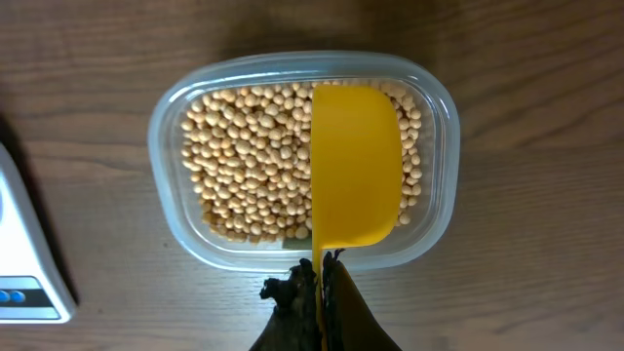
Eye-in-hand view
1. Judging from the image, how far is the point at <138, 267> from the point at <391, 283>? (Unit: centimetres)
22.6 centimetres
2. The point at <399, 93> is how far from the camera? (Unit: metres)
0.175 metres
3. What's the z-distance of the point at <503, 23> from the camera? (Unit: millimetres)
203 millimetres
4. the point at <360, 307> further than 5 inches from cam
no
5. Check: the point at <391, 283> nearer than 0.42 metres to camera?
yes
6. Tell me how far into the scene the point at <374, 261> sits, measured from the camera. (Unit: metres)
0.183 metres
